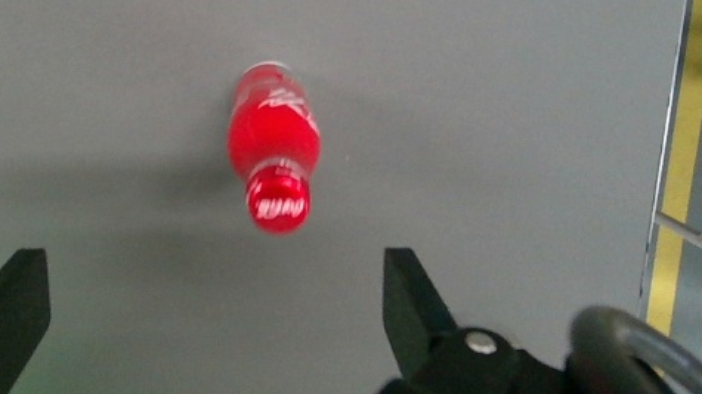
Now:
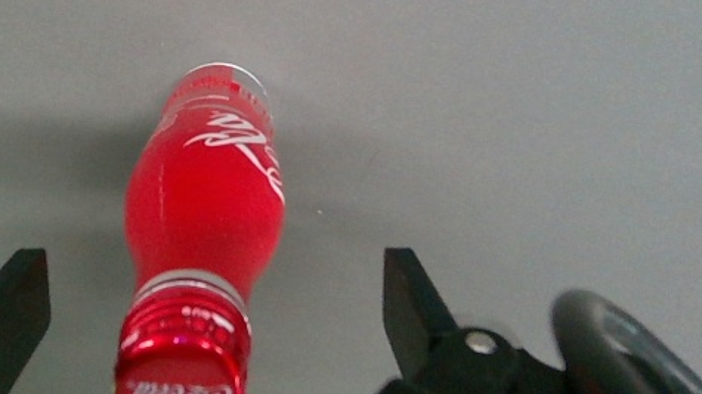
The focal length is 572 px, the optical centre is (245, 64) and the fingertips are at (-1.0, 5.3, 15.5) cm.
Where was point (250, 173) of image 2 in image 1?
[297, 119]
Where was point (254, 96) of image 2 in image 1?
[293, 80]
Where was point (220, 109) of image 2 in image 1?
[274, 87]
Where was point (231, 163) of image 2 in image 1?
[286, 114]
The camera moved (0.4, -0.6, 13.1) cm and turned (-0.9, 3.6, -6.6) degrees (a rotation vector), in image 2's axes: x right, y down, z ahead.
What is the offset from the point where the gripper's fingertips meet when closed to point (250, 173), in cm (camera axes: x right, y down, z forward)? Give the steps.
Match in image 1: (297, 119)
Lens distortion: small
Without the rotation = (297, 119) rotated by (0.9, -3.6, 6.6) degrees = (255, 113)
Shift in y = 113 − 173 = -60 px
Pixels from centre = 113 − 64 = 49 px
Depth = (focal length × move down − pixels from centre × move ahead) ÷ shift = (572 × (-0.6) − 49 × 13.1) ÷ (-60) = (-343.2 − 641.9) ÷ (-60) = -985.1 ÷ (-60) = 16.4 cm
Right of the camera = (x − centre x) × depth ÷ focal length = (250 − 245) × 16.4 ÷ 572 = 0.1 cm
Down from the camera = (y − centre y) × depth ÷ focal length = (173 − 64) × 16.4 ÷ 572 = 3.1 cm
From the fingertips = (right, down, depth) − fingertips = (0.1, 3.1, 16.4) − (-1.0, 5.3, 15.5) = (1.1, -2.2, 0.9) cm
If I closed now, would that point be between the fingertips? no
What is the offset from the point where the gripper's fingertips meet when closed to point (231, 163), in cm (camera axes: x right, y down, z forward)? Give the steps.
Match in image 1: (286, 114)
Lens distortion: small
Without the rotation = (286, 114) rotated by (0.9, -3.6, 6.6) degrees = (245, 107)
Shift in y = 107 − 163 = -56 px
Pixels from centre = 107 − 64 = 43 px
Depth = (focal length × move down − pixels from centre × move ahead) ÷ shift = (572 × (-0.6) − 43 × 13.1) ÷ (-56) = (-343.2 − 563.3) ÷ (-56) = -906.5 ÷ (-56) = 16.2 cm
Right of the camera = (x − centre x) × depth ÷ focal length = (231 − 245) × 16.2 ÷ 572 = -0.4 cm
Down from the camera = (y − centre y) × depth ÷ focal length = (163 − 64) × 16.2 ÷ 572 = 2.8 cm
From the fingertips = (right, down, depth) − fingertips = (-0.4, 2.8, 16.2) − (-1.0, 5.3, 15.5) = (0.6, -2.5, 0.7) cm
If I closed now, would that point be between the fingertips? no
